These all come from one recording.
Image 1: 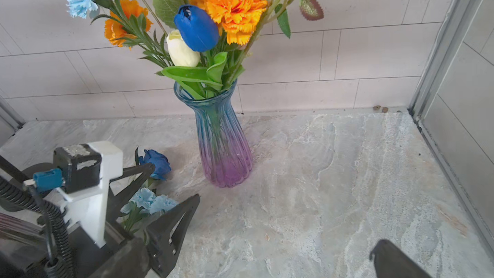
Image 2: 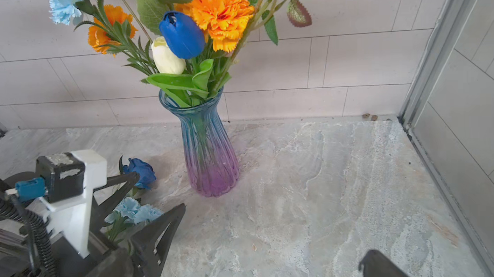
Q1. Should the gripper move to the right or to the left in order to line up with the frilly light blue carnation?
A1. Left

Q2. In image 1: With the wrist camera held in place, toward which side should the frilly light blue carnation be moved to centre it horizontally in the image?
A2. Right

